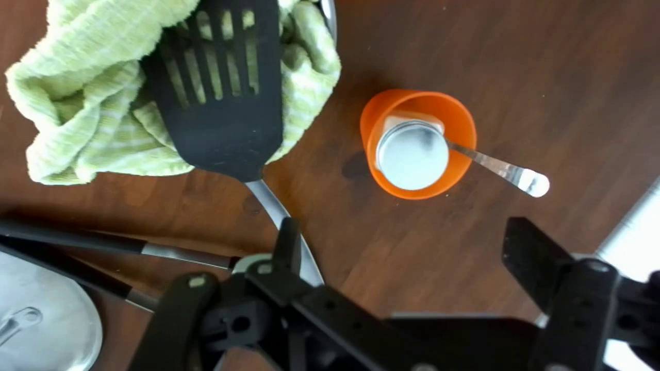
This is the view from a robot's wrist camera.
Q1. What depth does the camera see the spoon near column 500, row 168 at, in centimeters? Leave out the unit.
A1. 23.9

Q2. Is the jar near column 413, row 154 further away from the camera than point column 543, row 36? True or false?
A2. False

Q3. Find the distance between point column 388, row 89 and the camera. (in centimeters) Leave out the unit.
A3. 32.6

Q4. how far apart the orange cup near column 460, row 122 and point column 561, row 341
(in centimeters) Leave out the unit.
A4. 21.6

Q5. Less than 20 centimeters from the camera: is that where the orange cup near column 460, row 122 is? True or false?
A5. False

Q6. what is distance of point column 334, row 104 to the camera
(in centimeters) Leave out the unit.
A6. 32.5

